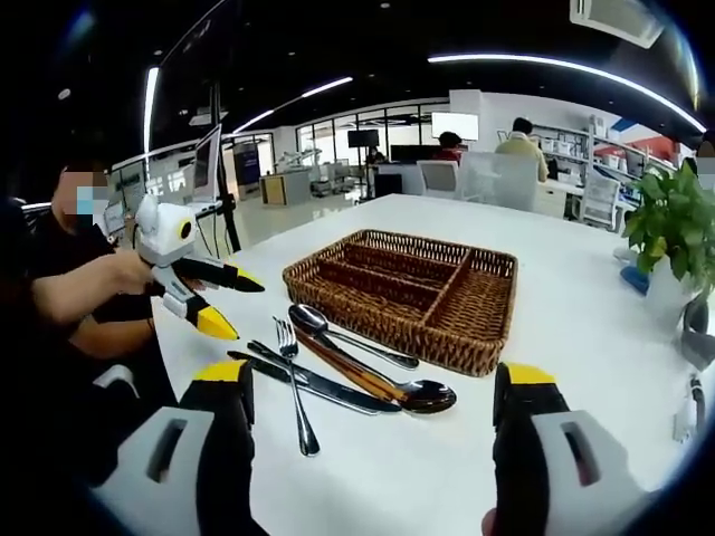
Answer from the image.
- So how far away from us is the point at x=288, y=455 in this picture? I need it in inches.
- 6.1 in from the camera.
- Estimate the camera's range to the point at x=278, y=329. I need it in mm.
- 329 mm.
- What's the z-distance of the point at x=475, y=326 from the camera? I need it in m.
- That's 0.300 m.
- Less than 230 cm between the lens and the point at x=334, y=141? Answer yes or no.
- no
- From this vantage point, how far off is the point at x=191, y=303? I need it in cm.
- Approximately 17.5 cm.
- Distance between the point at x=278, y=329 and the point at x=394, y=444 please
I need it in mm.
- It comes to 236 mm.
